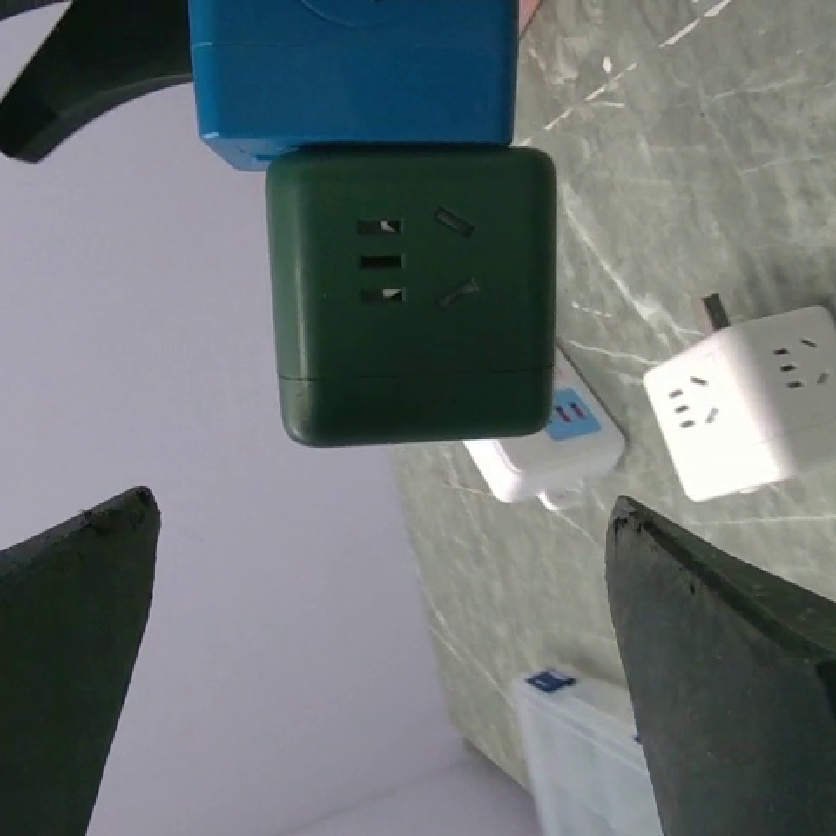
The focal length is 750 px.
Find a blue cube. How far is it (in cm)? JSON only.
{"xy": [319, 70], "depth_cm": 13.4}
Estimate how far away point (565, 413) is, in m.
0.424
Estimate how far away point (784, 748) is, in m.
0.077
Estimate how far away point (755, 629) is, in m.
0.085
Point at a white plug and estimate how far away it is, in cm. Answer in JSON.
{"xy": [760, 404], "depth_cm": 26.2}
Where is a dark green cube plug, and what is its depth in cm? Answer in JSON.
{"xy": [411, 227], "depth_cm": 14.3}
